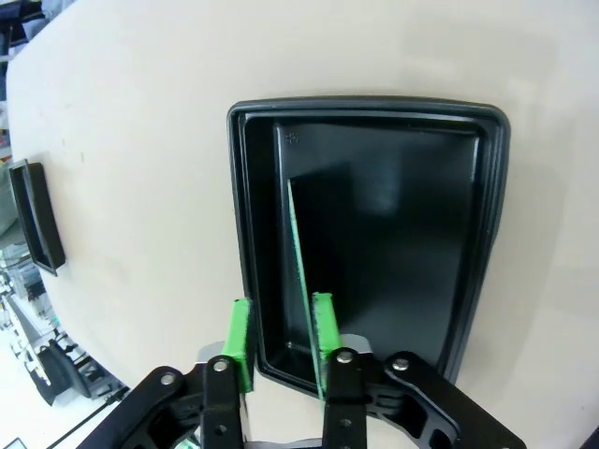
How far away does pixel [546, 152] sit from the point where this was shot? Roughly is fine.
about 129 millimeters
is the camera less than 100 millimeters away from pixel [178, 122]
Return a boolean.
false
Which of pixel [124, 146] and pixel [442, 25] is at the front, depth-wise?
pixel [442, 25]
What's the depth of pixel [398, 61] in this frame? Roughly is fine.
about 150 millimeters
Report the depth value at pixel [397, 303]. Roughly is fine.
about 194 millimeters
camera to pixel [410, 369] distance pls
Roughly is fine.
about 97 millimeters
